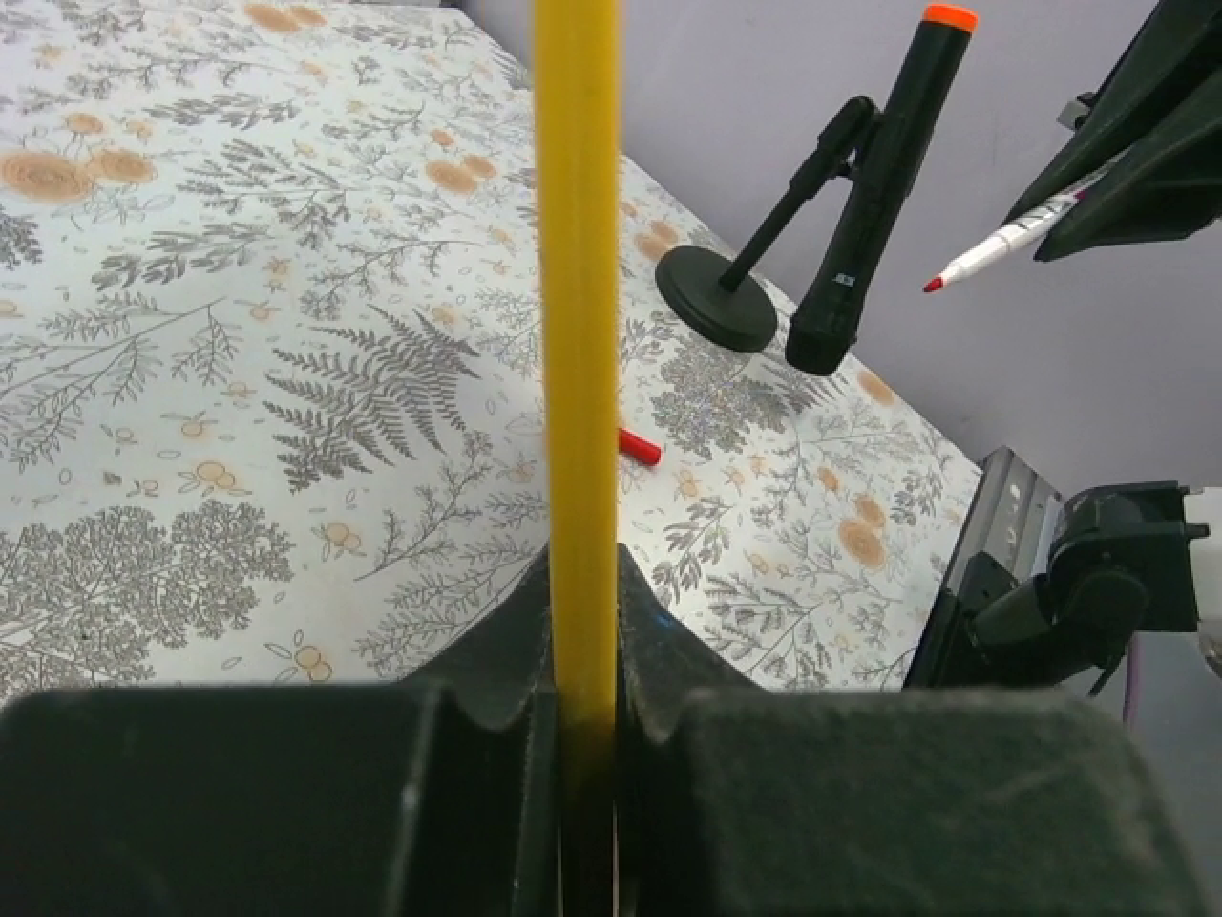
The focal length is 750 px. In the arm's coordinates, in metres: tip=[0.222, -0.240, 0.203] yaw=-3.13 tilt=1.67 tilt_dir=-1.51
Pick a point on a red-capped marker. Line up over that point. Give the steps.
Red-capped marker: at (634, 447)
Going straight down, the gripper lands at: (360, 845)
Error right in the picture ≈ 0.108 m
Error up in the picture ≈ 0.243 m
Picture right, in the arm's axes = (cos(yaw), sin(yaw)) = (cos(-3.13), sin(-3.13)) = (-1.000, -0.012)
Picture up, in the arm's axes = (-sin(yaw), cos(yaw)) = (0.012, -1.000)
Move = error right · picture right + error up · picture up = 0.108 · (-1.000, -0.012) + 0.243 · (0.012, -1.000) = (-0.105, -0.244) m
Goal = tip + move = (0.222, -0.240) + (-0.105, -0.244) = (0.117, -0.484) m
Distance to move = √((-0.105)² + (-0.244)²) = 0.266 m
Lined up before the move (within 0.02 m)? 0.266 ≥ 0.02, so no
